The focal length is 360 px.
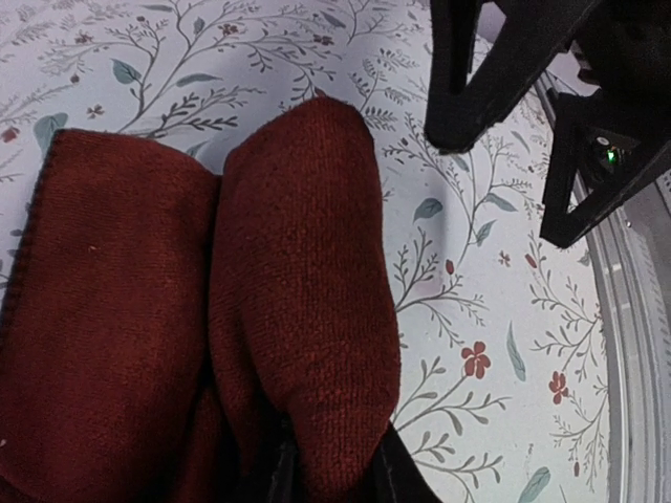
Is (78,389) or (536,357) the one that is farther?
(536,357)

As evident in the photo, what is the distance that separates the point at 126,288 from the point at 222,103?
0.121m

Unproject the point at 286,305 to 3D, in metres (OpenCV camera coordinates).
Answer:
(-0.011, 0.014, 0.083)

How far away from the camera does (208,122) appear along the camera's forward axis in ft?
0.551

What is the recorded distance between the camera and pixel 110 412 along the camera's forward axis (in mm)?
79

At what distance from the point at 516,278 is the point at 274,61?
20.4 centimetres

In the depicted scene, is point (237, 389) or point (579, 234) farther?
point (579, 234)

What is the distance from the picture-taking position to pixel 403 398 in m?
0.130

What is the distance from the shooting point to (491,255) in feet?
0.618

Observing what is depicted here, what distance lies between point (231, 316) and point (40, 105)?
166mm

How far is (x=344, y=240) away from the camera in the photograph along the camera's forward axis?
0.293 feet

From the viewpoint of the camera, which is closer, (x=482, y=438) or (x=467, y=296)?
(x=482, y=438)

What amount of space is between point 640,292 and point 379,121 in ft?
0.917

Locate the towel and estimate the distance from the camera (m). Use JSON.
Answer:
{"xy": [299, 314], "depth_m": 0.081}

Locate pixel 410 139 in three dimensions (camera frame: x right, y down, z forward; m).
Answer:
(0.049, -0.068, 0.217)

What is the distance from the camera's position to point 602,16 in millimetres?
85

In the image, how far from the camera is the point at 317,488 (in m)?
0.065

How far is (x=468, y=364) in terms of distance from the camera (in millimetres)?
148
